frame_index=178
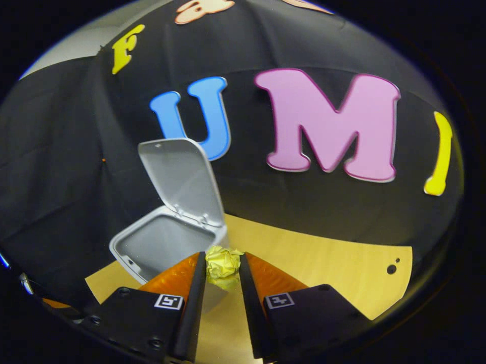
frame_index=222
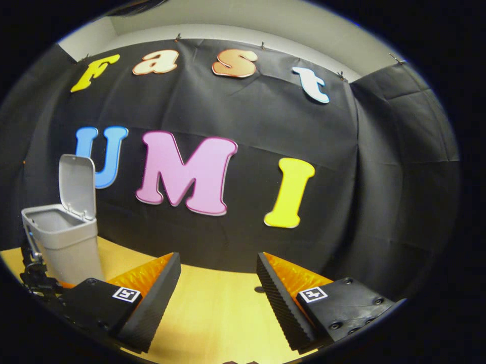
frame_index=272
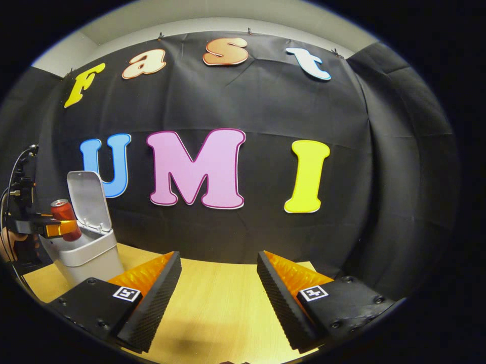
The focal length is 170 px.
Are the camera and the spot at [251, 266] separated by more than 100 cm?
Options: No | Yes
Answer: No
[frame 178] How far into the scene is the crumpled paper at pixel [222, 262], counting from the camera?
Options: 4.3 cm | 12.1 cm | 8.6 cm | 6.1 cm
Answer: 12.1 cm
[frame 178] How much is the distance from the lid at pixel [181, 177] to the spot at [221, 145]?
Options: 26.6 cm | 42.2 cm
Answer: 26.6 cm
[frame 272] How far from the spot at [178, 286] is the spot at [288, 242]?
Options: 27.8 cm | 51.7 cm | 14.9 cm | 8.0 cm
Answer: 51.7 cm
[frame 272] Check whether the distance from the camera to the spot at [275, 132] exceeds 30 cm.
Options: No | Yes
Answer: Yes
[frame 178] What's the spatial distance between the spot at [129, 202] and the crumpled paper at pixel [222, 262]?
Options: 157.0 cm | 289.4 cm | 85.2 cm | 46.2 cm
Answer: 85.2 cm
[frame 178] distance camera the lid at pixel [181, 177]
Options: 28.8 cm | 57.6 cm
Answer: 28.8 cm
